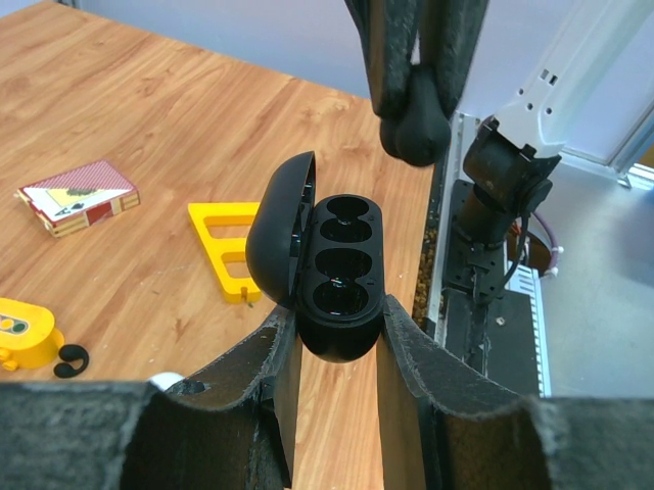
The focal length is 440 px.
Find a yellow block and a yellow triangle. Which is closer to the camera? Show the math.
Yellow block: at (7, 329), depth: about 32.5 cm
Yellow triangle: at (208, 213), depth: about 47.0 cm
Compare the depths: 32.5 < 47.0
Answer: yellow block
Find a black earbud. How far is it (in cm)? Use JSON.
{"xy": [74, 352], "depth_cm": 34.6}
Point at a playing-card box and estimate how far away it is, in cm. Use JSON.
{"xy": [74, 199], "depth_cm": 43.6}
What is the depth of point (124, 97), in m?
0.605
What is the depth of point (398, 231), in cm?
53.7
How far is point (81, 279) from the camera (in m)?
0.402
